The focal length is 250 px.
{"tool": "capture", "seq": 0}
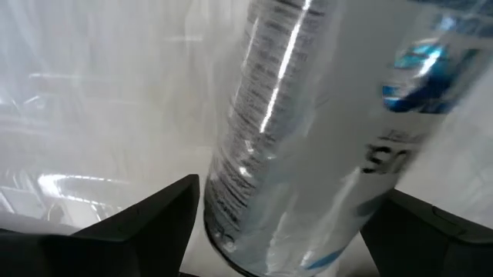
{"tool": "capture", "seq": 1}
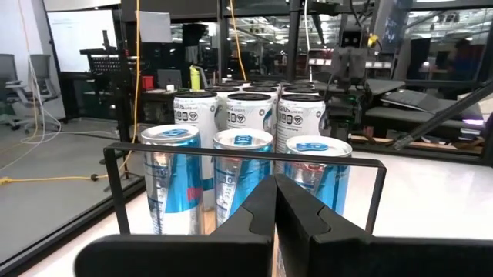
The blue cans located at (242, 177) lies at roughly 19.6 cm from the camera.
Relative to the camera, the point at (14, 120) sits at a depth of 371.0 cm.
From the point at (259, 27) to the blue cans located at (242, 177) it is 346.0 cm.
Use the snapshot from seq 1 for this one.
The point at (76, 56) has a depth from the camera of 365.8 cm.
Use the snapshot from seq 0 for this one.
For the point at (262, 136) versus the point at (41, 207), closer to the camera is the point at (262, 136).
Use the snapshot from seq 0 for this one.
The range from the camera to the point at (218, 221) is 8.6 cm.
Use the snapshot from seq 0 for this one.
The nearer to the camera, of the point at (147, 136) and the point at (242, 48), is the point at (242, 48).
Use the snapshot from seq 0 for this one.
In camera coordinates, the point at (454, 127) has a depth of 9.7 cm.
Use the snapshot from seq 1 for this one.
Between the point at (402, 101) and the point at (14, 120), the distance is 495.4 cm.
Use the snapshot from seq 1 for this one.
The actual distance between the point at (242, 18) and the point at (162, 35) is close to 109.1 cm.
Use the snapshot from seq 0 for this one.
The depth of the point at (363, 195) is 7.3 cm.
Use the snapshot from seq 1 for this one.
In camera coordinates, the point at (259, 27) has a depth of 329.3 cm.
